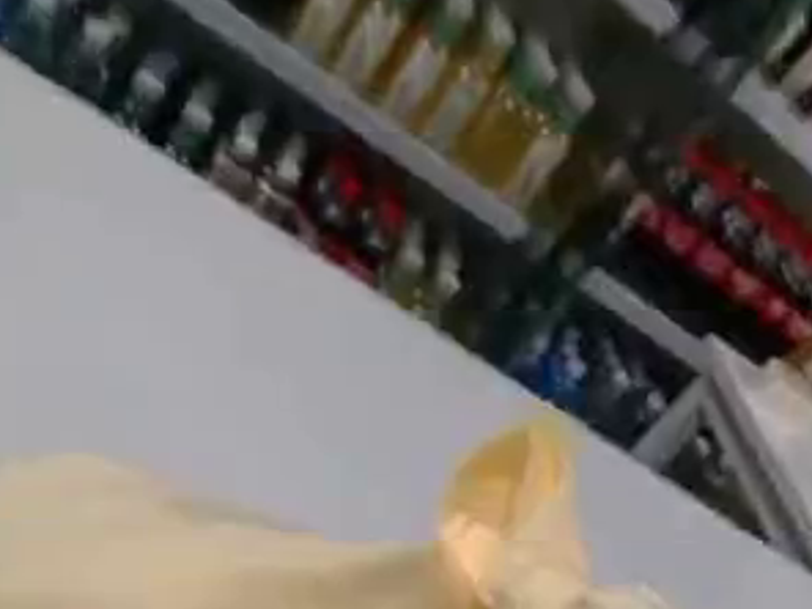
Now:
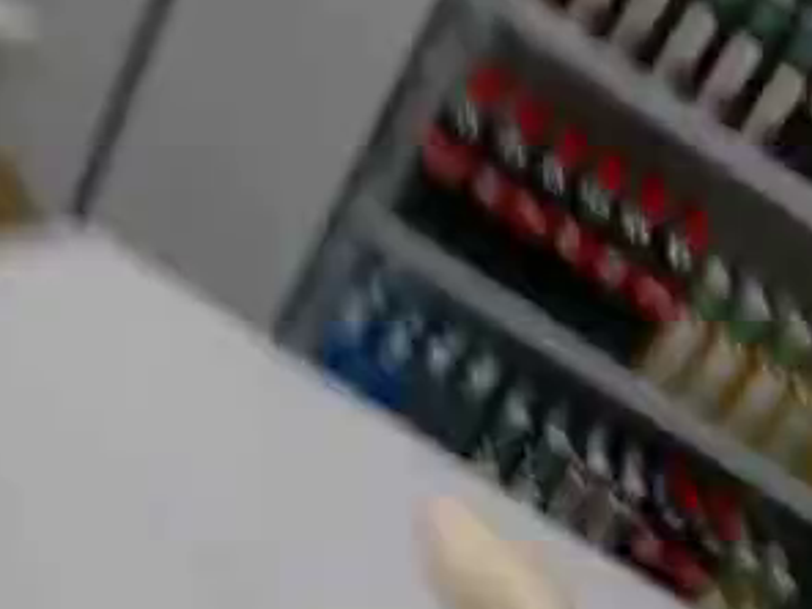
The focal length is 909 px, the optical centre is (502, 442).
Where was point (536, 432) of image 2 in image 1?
[175, 103]
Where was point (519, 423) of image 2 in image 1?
[154, 90]
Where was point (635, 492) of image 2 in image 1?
[290, 180]
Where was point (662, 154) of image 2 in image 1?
out of view
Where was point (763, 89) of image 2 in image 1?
out of view
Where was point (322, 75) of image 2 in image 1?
out of view
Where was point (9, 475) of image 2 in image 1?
out of view
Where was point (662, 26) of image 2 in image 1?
out of view
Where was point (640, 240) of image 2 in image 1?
out of view
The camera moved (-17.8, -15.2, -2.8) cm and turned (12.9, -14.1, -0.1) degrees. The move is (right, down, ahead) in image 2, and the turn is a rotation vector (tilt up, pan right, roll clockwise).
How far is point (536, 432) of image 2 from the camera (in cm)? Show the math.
Match in image 1: (175, 103)
Lens distortion: small
Corrected for the turn = (175, 103) rotated by (-12.9, 14.1, 0.1) degrees = (423, 333)
Disparity in x = 423 - 536 = -113 px
Pixels from centre = 423 - 502 = -79 px
Depth = (focal length * move right - pixels from centre * move ahead) / disparity = (909 * (-17.8) - (-79) * (-2.8)) / (-113) = (-16180.2 - 221.2) / (-113) = -16401.4 / (-113) = 145.1 cm
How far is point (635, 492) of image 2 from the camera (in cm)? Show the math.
Match in image 1: (290, 180)
Lens distortion: small
Corrected for the turn = (290, 180) rotated by (-12.9, 14.1, 0.1) degrees = (522, 396)
Disparity in x = 522 - 635 = -113 px
Pixels from centre = 522 - 502 = 20 px
Depth = (focal length * move right - pixels from centre * move ahead) / disparity = (909 * (-17.8) - 20 * (-2.8)) / (-113) = (-16180.2 - (-56)) / (-113) = -16124.2 / (-113) = 142.7 cm
